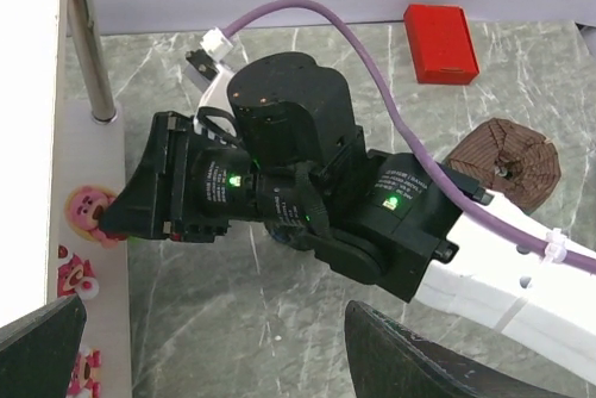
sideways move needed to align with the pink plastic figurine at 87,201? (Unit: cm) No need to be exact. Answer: 13 cm to the left
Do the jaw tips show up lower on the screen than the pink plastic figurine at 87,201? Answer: Yes
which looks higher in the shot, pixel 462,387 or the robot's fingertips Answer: The robot's fingertips
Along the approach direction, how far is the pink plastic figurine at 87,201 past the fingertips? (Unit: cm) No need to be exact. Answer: Around 24 cm
